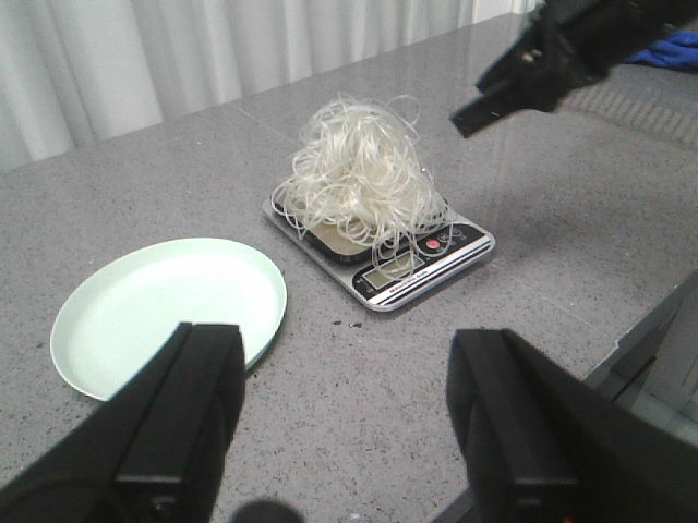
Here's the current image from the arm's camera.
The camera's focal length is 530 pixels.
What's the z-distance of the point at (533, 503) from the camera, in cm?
7.6
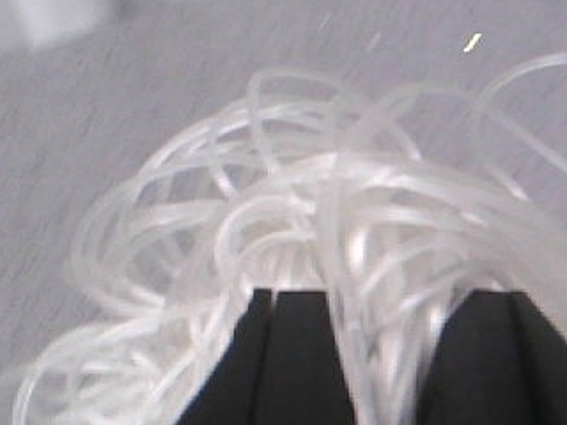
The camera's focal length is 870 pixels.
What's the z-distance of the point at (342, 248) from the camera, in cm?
13.2
